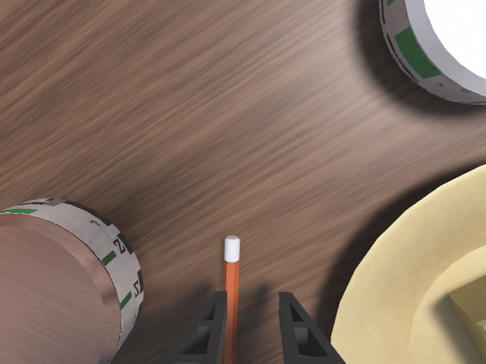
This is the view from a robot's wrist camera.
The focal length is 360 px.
Taking depth into account, what's the distance between point 328,326 and the pencil seen at 232,290? Use centimetres. Roughly is fine. Tell me briefly.
Answer: Looks like 5 centimeters.
distance the can seen at 53,291 and point 223,27
Use centimetres. Roughly is fine. Tell me briefly.
Answer: Looks like 13 centimeters.
How far is the can seen at 53,291 from me, looking through this camera? Use centimetres. Roughly is fine. Tell me briefly.
Answer: Its depth is about 14 centimeters.
What's the camera depth reading for the pencil seen at 232,290? Use centimetres. Roughly is fine. Tell me briefly.
Answer: Around 17 centimeters.
Report the point-to-point distance between point 324,196 and point 265,37. Use centimetres. Roughly is fine. Tell me briefly.
Answer: Just about 7 centimeters.
Would you say point 328,326 sits under 9.4 centimeters away from the camera? Write 1 for yes and 0 for no.
Answer: 0
Point 346,280 from point 63,86, distance? Use centimetres. Roughly is fine. Tell me briefly.
Answer: 16 centimeters
Need depth of point 63,86 from the camera. Use centimetres. Roughly is fine. Tell me briefly.
Answer: I'd say 16 centimeters.
